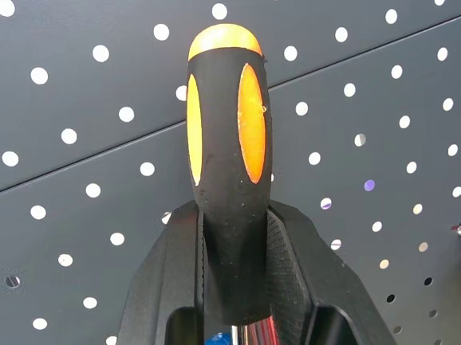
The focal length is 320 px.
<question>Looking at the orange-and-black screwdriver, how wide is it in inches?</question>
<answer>Approx. 0.8 inches.</answer>
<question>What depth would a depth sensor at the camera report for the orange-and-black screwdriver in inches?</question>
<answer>Approx. 3.1 inches.</answer>
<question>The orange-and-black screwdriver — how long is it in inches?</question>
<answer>Approx. 3.2 inches.</answer>
